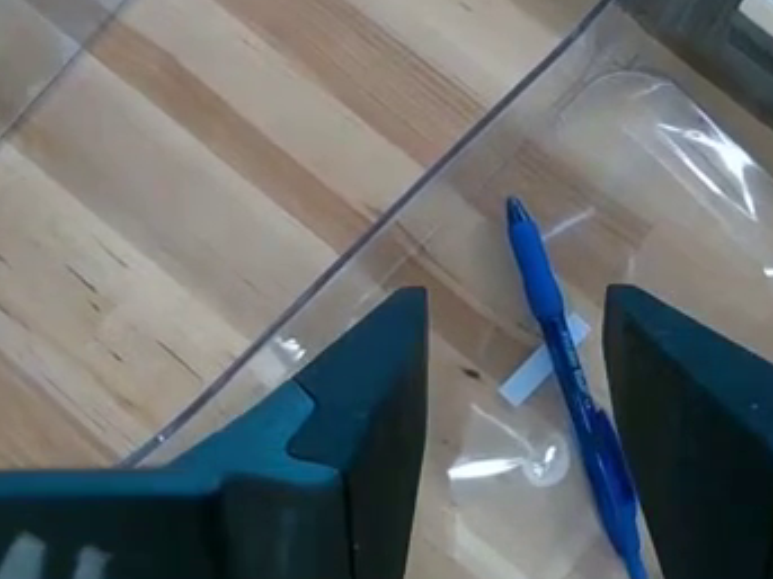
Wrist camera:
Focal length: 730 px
To line the gripper up with the blue pen at (x=600, y=447), it needs to move forty millimetres right.
To bring the jaws onto the blue pen at (x=600, y=447) vertically in the wrist view, the gripper should travel one hundred nineteen millimetres down.
Only counting the approach direction, the blue pen at (x=600, y=447) is forward of the fingertip plane by one hundred twelve millimetres.
